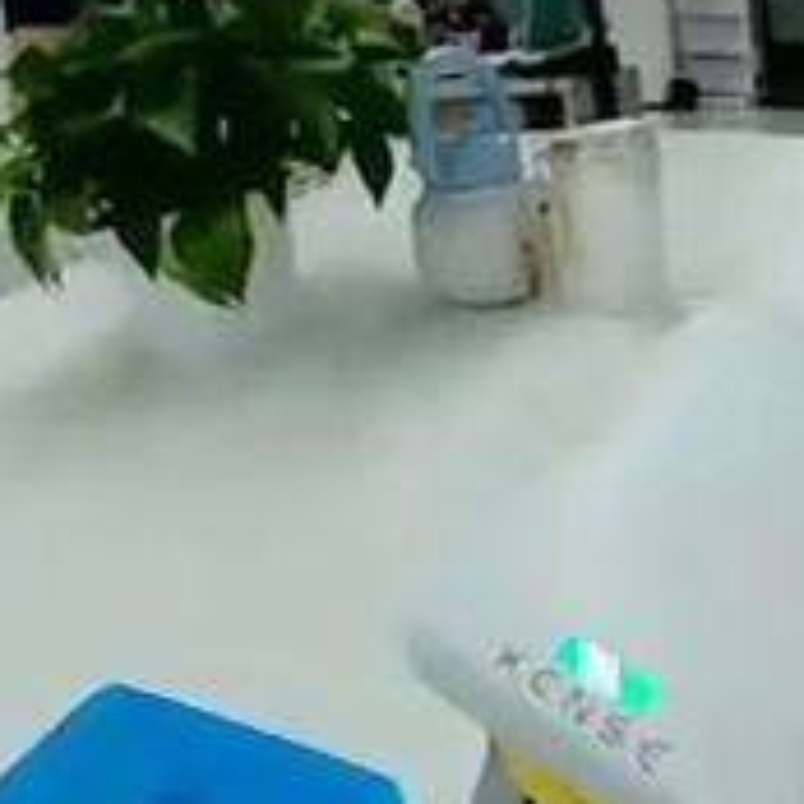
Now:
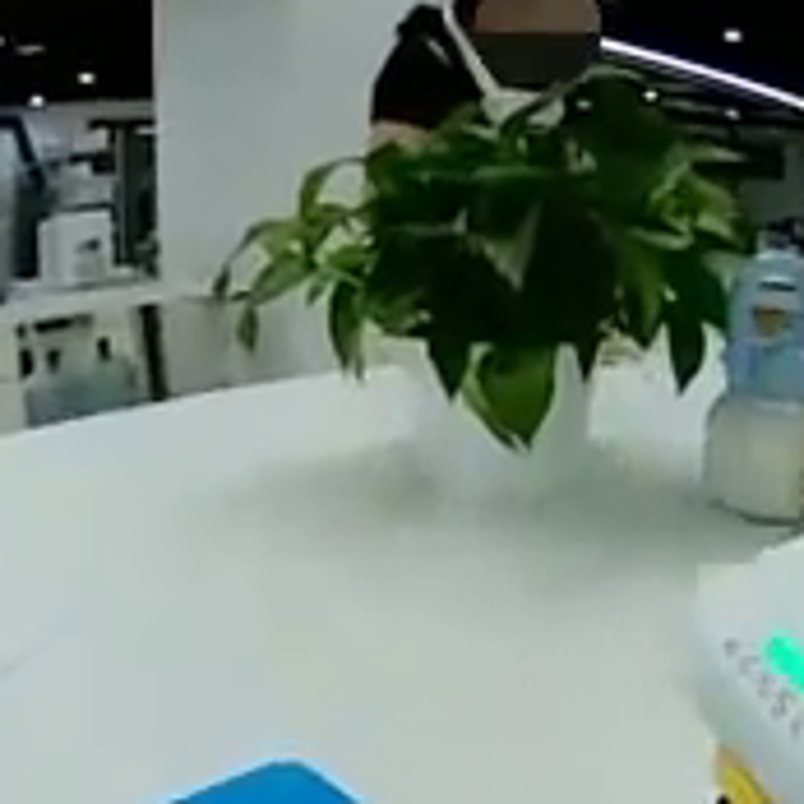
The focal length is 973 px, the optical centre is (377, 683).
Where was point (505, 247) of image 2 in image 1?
[169, 116]
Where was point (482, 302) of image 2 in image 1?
[159, 175]
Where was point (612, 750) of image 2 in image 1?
[410, 571]
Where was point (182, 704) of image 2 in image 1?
out of view
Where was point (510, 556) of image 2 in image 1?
[254, 412]
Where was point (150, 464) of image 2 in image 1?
out of view
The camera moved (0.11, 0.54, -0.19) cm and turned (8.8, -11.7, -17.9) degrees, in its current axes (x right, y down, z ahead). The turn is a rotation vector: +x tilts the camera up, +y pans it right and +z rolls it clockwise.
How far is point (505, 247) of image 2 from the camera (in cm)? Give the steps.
In image 1: (169, 116)
Lens distortion: too large to triangulate
Estimated depth ≈ 56.3 cm
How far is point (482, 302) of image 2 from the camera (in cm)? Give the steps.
In image 1: (159, 175)
Lens distortion: too large to triangulate
Estimated depth ≈ 63.4 cm
